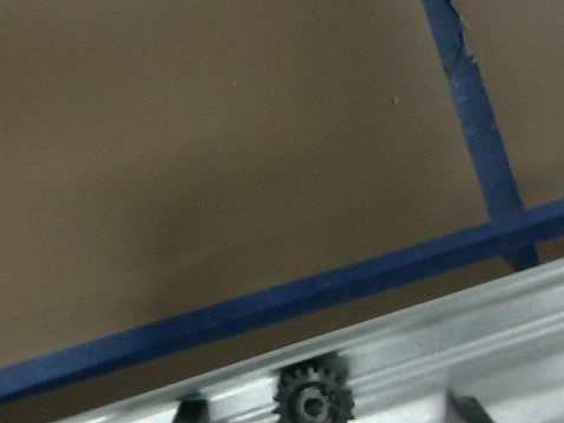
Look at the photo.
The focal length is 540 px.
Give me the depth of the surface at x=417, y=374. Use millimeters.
That's 152 mm.
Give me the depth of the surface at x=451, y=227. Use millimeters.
That's 158 mm.
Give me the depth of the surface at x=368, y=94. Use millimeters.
That's 162 mm.
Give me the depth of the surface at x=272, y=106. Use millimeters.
That's 163 mm.
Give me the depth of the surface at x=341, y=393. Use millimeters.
That's 150 mm.
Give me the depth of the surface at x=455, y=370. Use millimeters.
That's 152 mm.
